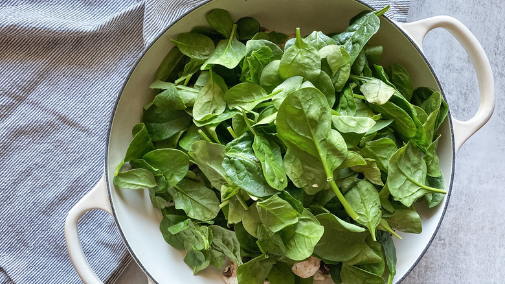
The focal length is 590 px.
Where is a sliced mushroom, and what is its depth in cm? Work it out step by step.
Pixel: (307, 267)
Edge pixels: (292, 272), (320, 262)
Size in pixels = √((320 - 292)² + (272 - 262)²) = 30 px
Real size ≈ 2.7 cm
Distance = focal length × real size / size in pixels = 590 × 2.7 / 30 = 53.1 cm
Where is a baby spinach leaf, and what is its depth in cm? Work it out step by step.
Pixel: (312, 133)
Edge pixels: (291, 93), (356, 217)
Size in pixels = √((356 - 291)² + (217 - 93)²) = 140 px
Real size ≈ 11.0 cm
Distance = focal length × real size / size in pixels = 590 × 11.0 / 140 = 46.4 cm
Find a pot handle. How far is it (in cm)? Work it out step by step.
Pixel: (477, 63)
Edge pixels: (438, 15), (485, 123)
Size in pixels = √((485 - 438)² + (123 - 15)²) = 118 px
Real size ≈ 10.4 cm
Distance = focal length × real size / size in pixels = 590 × 10.4 / 118 = 52.0 cm
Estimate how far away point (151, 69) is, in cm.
54.0
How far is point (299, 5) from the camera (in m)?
0.55
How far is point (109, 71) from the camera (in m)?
0.62
